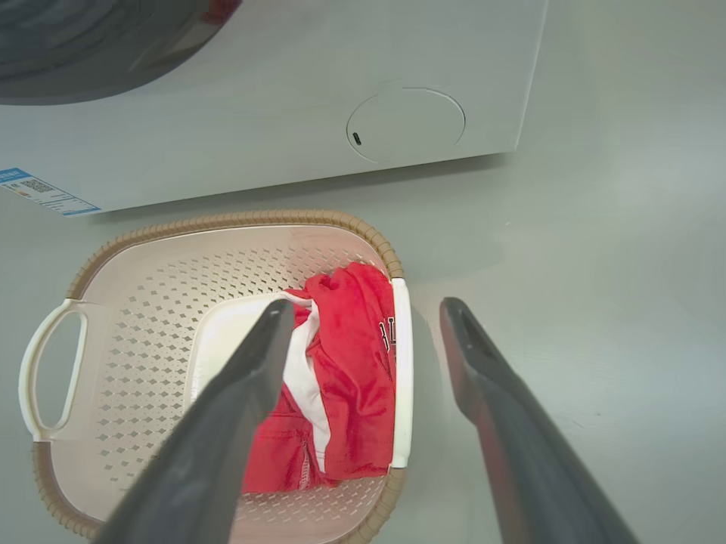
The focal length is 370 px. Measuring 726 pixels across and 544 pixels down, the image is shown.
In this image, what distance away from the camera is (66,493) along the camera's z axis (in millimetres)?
266

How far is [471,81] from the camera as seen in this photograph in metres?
0.324

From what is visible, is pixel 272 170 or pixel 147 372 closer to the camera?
pixel 147 372

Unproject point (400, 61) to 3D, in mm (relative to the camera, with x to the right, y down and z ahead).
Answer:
(29, -160, 293)

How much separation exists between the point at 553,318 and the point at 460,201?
0.551 feet

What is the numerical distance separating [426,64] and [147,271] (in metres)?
0.299

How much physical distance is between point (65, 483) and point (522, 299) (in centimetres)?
42.4

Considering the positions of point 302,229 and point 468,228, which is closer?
point 302,229

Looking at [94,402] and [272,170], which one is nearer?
[94,402]

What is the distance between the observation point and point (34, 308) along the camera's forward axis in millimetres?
596

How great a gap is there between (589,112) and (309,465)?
0.468 m

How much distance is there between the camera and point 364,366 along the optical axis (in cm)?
27.2

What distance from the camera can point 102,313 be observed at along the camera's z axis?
328 millimetres

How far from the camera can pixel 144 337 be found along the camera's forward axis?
35.5 cm

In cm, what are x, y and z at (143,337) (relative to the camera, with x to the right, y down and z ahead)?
(-20.8, 6.2, 35.4)

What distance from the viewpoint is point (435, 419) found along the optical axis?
12.76 inches

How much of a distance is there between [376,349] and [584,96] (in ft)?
1.269

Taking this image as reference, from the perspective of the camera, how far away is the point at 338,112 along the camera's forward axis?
354mm

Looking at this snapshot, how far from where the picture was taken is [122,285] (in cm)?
33.6

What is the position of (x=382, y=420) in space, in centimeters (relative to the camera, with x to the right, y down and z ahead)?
(1.3, 10.6, 25.6)

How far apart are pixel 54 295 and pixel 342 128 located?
0.538 meters
